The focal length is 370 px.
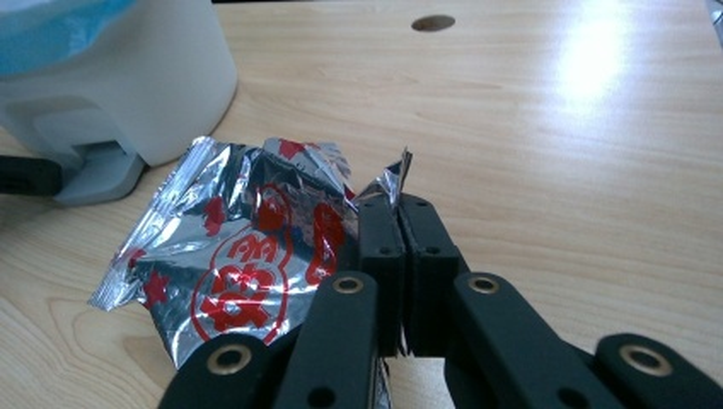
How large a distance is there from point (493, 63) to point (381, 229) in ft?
0.985

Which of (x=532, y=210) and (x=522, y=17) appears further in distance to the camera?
(x=522, y=17)

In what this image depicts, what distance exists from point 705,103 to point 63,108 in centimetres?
44.6

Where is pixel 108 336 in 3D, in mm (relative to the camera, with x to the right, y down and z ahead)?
(-136, 72, 198)

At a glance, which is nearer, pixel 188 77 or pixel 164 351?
pixel 164 351

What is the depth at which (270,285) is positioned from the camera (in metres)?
0.116

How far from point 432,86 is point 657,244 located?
0.205 m

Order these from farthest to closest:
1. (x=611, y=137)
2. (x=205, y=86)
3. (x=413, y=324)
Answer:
1. (x=205, y=86)
2. (x=611, y=137)
3. (x=413, y=324)

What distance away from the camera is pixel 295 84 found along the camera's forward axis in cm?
37.0

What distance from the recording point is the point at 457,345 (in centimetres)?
7.5

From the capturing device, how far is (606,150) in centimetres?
23.5

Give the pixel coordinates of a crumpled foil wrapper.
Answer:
(246, 256)

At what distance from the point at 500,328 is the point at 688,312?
15.8cm

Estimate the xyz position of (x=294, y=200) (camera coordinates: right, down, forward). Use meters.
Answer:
(-0.024, -0.001, 0.136)

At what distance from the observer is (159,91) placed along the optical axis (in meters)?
0.273

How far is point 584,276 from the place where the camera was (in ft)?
0.586

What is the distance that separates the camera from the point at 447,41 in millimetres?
380

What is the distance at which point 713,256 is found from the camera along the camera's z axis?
0.175 meters
